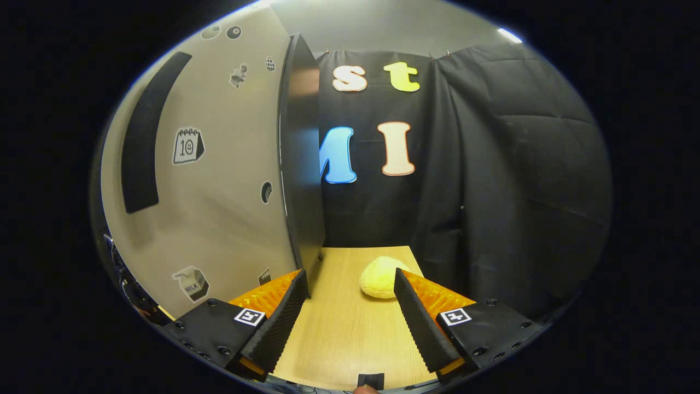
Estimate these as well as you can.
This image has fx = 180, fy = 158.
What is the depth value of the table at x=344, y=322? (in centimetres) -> 34.4 cm
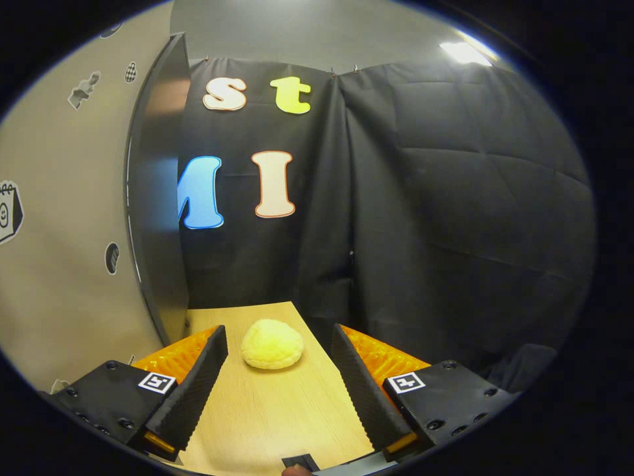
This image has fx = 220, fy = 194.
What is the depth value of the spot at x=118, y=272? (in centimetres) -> 17.4 cm
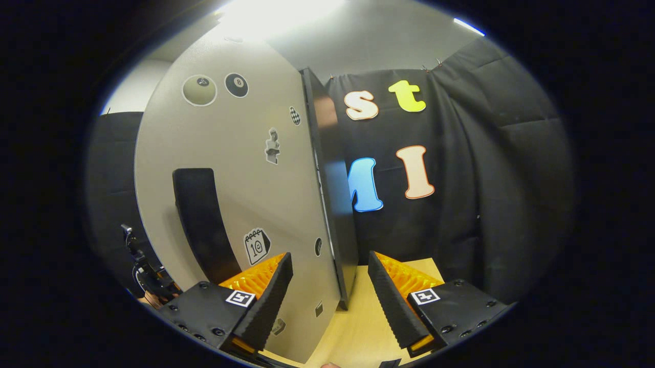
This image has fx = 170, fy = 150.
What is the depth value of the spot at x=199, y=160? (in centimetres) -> 11.4 cm
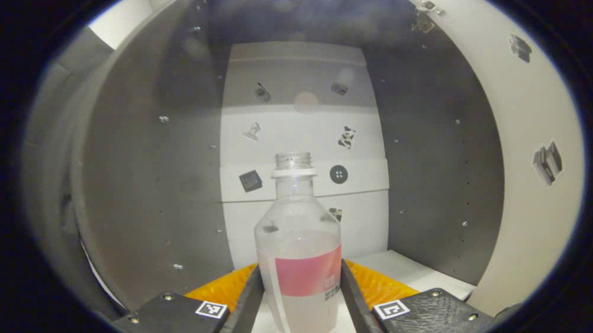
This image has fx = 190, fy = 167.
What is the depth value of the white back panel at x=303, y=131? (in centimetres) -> 40.4 cm
